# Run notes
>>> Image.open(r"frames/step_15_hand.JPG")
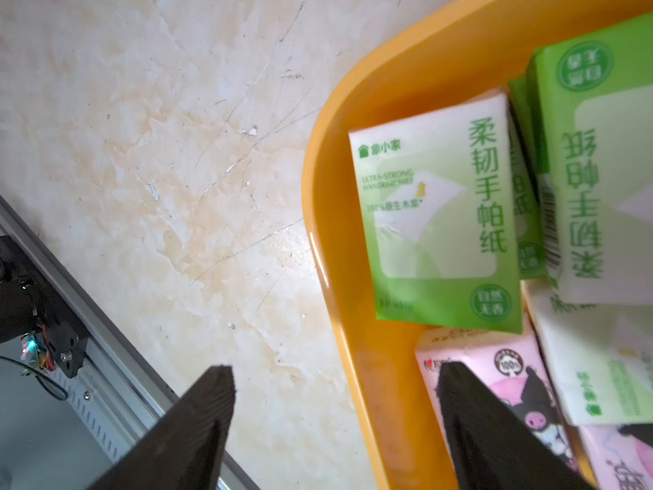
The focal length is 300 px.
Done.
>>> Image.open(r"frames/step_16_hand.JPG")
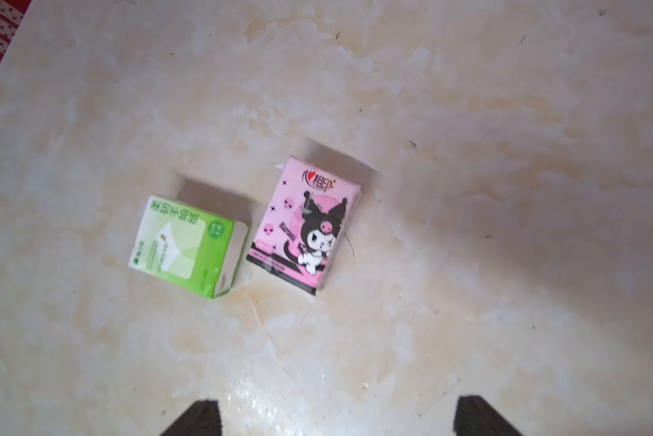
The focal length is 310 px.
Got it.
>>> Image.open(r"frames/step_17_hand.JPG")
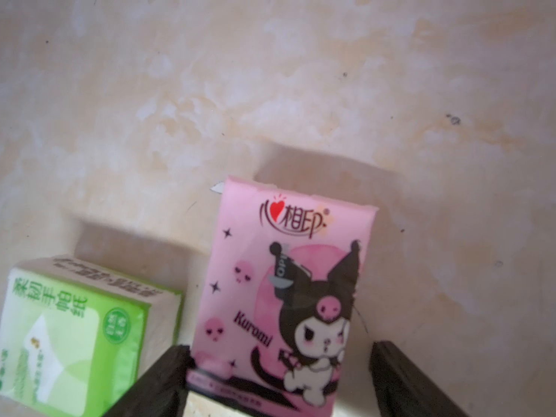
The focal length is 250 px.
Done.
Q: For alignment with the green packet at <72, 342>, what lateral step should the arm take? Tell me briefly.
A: 3 inches to the left.
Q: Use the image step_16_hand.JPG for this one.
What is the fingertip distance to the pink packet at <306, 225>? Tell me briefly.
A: Something like 5 inches.
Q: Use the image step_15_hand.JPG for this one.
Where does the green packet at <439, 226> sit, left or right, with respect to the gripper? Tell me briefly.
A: Right, I think.
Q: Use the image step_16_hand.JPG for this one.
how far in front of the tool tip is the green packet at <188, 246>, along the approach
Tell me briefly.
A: Estimated 5 inches.
